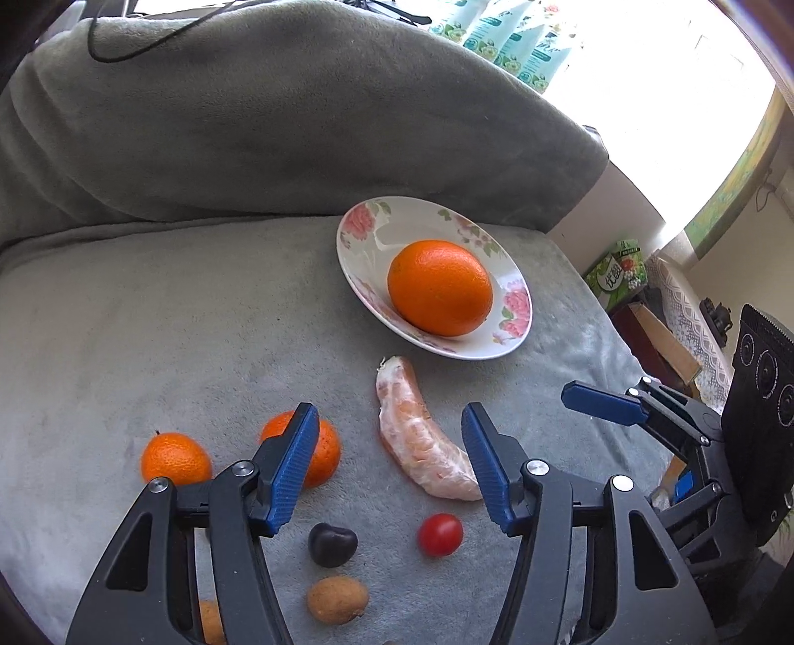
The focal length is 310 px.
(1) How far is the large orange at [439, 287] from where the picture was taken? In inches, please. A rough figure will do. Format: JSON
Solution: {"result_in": 7}
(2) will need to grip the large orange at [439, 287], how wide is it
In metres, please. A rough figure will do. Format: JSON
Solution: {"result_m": 0.08}
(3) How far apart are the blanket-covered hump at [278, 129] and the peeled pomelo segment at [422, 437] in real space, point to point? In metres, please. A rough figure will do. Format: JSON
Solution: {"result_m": 0.22}
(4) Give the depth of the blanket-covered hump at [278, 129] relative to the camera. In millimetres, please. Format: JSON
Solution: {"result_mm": 172}
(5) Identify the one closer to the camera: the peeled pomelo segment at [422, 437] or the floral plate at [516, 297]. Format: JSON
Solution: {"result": "peeled pomelo segment"}
